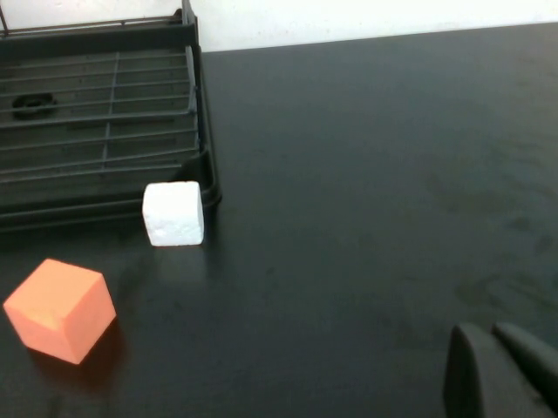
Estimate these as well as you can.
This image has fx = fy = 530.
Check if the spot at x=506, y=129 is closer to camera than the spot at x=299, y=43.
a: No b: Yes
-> b
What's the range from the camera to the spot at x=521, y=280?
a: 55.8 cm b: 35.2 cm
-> b
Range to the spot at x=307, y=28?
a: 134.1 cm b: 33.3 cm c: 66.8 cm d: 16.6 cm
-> c
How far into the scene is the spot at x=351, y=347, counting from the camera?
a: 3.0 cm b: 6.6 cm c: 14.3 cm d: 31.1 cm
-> d
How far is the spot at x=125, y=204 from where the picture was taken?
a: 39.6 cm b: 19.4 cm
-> a
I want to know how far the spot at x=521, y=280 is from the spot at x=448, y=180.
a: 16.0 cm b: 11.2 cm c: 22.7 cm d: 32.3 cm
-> b
